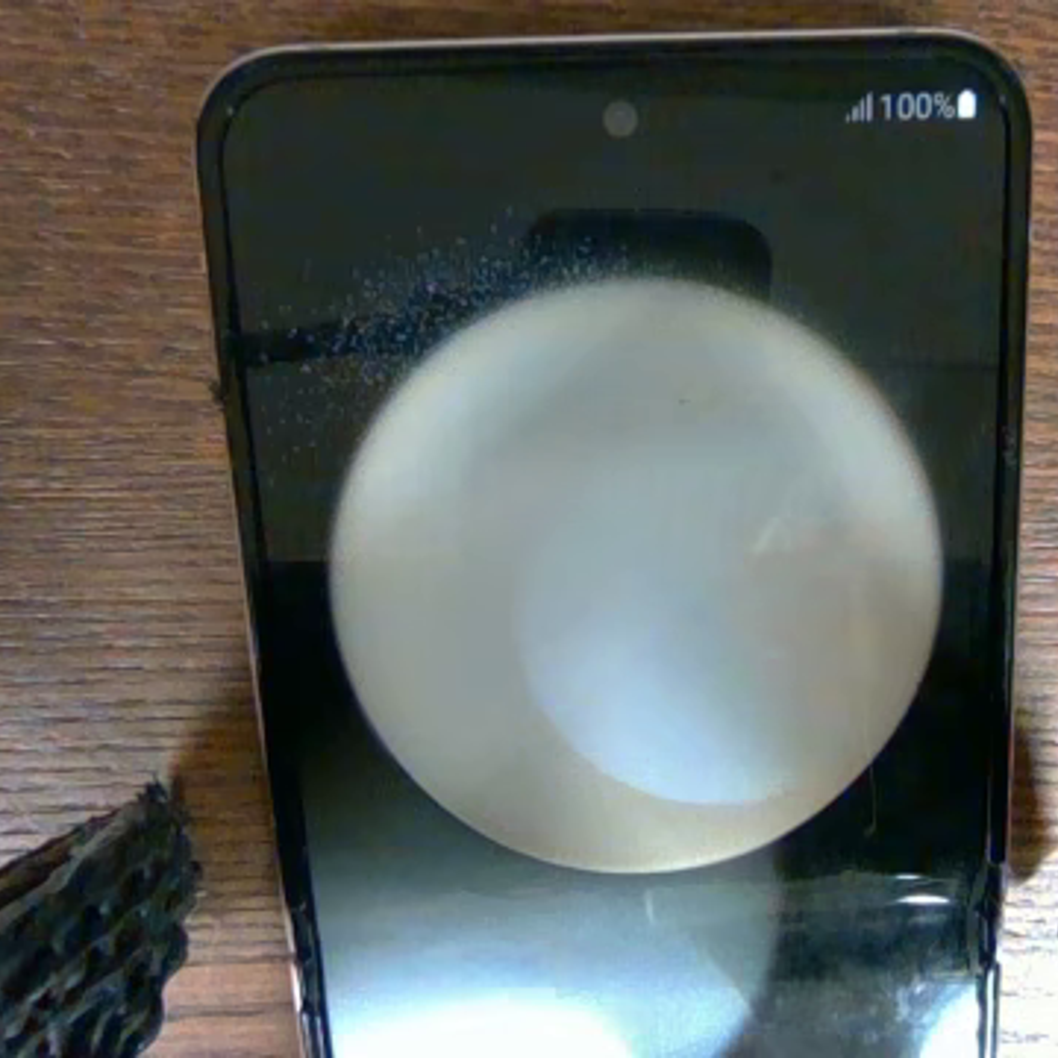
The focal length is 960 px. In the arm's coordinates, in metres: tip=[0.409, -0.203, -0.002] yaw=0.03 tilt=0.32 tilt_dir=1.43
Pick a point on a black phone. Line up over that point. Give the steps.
Black phone: pixel (624, 589)
Spot straight below the gripper: (642, 869)
Offset right in the image ≈ -0.002 m
Offset up in the image ≈ 0.029 m
Image right, in the arm's axes = (cos(yaw), sin(yaw)) = (cos(0.03), sin(0.03)) = (1.000, 0.030)
Image up, in the arm's axes = (-sin(yaw), cos(yaw)) = (-0.030, 1.000)
Move = offset right × image right + offset up × image up = -0.002 × (1.000, 0.030) + 0.029 × (-0.030, 1.000) = (-0.003, 0.029) m
New position = tip + move = (0.409, -0.203) + (-0.003, 0.029) = (0.406, -0.174) m
Distance to move = √((-0.003)² + 0.029²) = 0.029 m
Lined up to begin with (within 0.02 m)? 0.029 ≥ 0.02, so no
